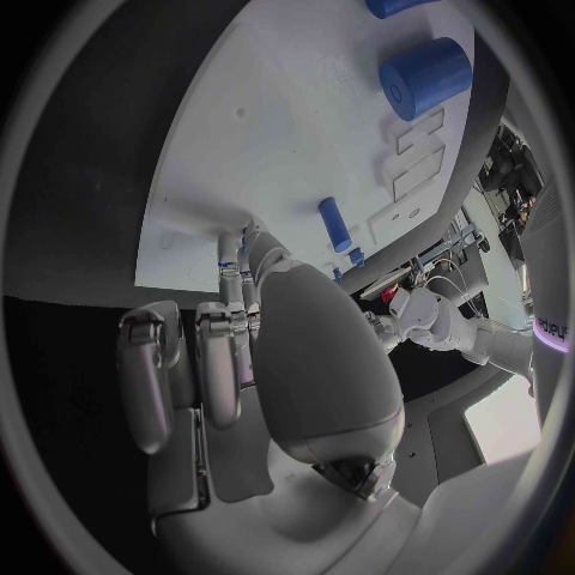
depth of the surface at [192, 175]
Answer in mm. 76 mm
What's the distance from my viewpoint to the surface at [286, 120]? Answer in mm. 72 mm
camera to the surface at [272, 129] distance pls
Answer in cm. 7.3 cm
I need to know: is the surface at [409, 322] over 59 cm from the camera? no
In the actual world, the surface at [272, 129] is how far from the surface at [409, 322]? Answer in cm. 37.1 cm
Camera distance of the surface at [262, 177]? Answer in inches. 3.8 in
